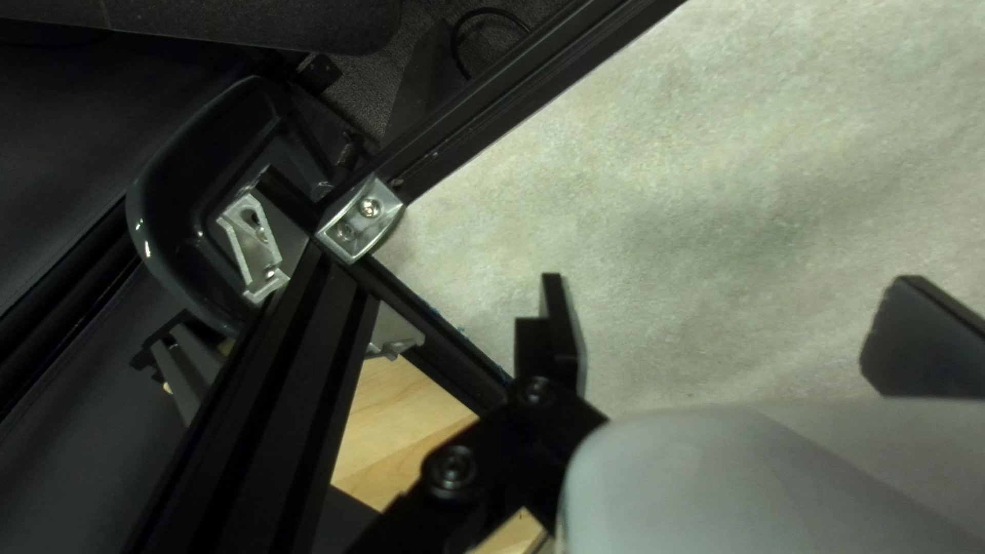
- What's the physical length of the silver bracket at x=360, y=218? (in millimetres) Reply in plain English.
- About 34 millimetres, I think.
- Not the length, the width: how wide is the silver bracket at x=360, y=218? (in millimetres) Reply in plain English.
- Approximately 23 millimetres.
